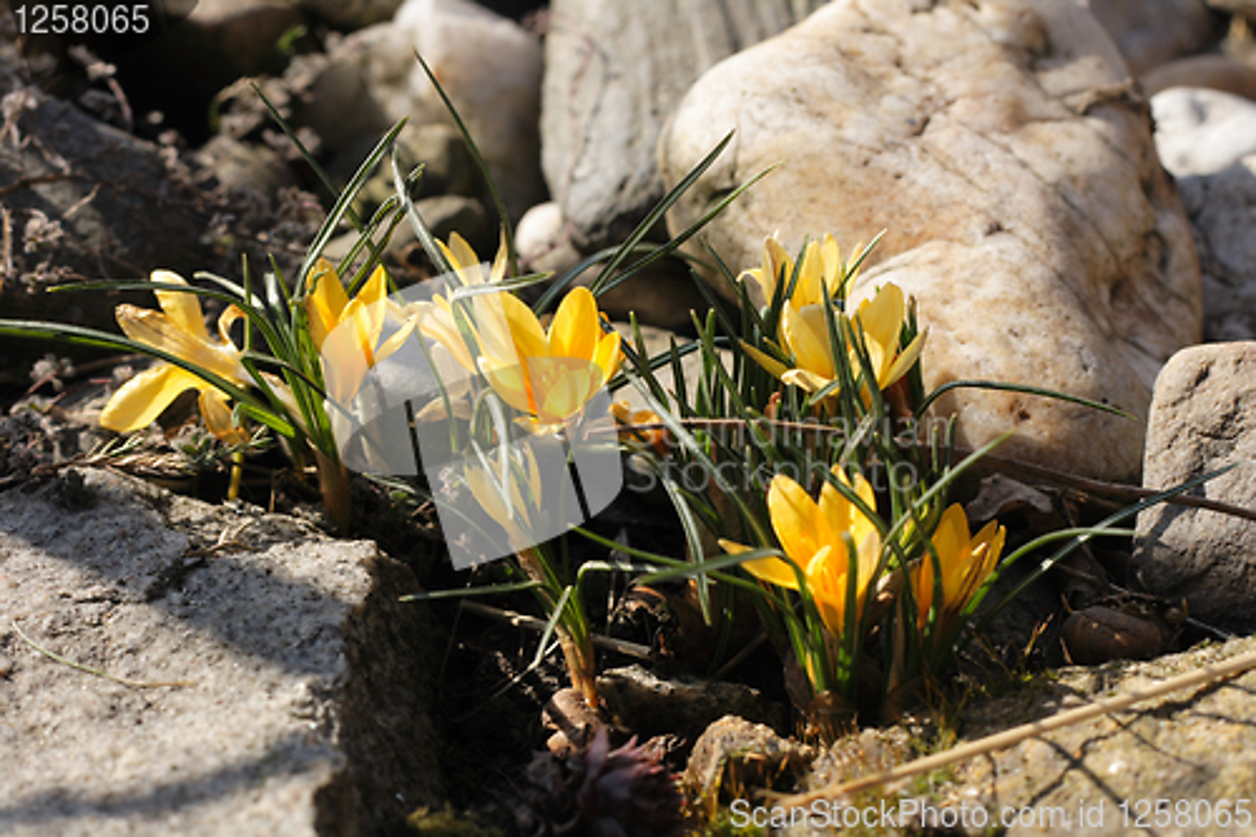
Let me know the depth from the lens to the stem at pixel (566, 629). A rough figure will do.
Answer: 26 cm.
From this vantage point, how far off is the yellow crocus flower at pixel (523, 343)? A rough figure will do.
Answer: 23 cm.
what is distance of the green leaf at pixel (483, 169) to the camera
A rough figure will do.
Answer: 26 cm.
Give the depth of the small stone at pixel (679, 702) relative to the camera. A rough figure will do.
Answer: 26 cm.
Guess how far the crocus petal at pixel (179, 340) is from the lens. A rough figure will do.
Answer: 26 cm.
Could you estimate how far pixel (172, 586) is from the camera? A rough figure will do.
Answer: 26 cm.
